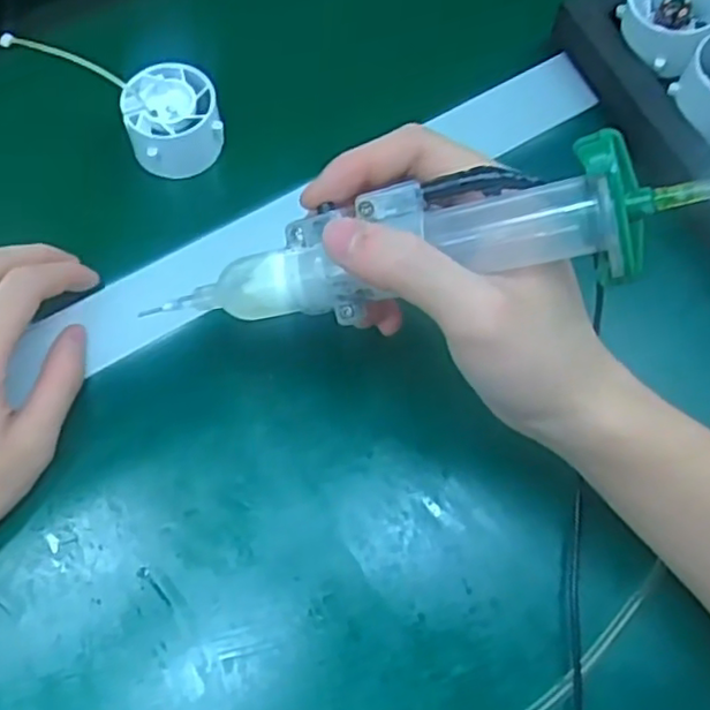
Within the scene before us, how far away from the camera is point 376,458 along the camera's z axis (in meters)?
0.359

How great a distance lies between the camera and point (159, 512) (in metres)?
0.341

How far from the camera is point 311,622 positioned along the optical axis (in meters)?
0.332

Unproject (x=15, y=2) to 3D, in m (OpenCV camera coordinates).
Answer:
(-0.234, -0.243, 0.499)

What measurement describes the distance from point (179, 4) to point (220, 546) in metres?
0.398

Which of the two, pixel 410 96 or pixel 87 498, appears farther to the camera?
pixel 410 96

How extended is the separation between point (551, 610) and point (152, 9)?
471mm

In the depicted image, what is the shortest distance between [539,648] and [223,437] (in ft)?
0.559

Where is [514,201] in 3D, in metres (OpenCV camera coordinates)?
(0.055, -0.053, 0.260)

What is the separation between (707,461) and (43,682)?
0.287 metres

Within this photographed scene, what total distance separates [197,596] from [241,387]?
0.326 ft

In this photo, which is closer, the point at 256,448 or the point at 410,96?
the point at 256,448

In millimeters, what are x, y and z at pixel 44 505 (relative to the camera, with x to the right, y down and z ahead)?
(-141, 68, 332)

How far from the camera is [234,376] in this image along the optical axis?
0.368 meters

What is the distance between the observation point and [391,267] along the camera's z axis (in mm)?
251

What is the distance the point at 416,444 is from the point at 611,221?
0.506 feet

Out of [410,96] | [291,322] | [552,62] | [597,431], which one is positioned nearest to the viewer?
[597,431]

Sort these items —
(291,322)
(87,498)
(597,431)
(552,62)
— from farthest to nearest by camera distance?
(552,62) → (291,322) → (87,498) → (597,431)

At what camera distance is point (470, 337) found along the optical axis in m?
0.254

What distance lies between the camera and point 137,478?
0.343m

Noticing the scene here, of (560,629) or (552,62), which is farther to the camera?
(552,62)

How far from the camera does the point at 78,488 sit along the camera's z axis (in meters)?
0.337

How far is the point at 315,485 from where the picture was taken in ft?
1.163
